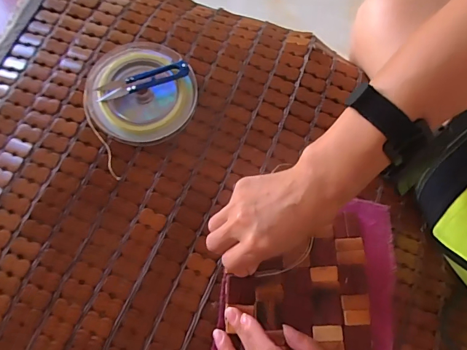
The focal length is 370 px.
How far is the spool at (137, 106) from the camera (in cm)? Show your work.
Endpoints: (86, 93), (197, 93)
Physical size: about 12.3 cm
Size in pixels = 197 - 86 = 111 px
Distance from the camera = focal length * physical size / size in pixels = 370 * 12.3 / 111 = 41.0 cm
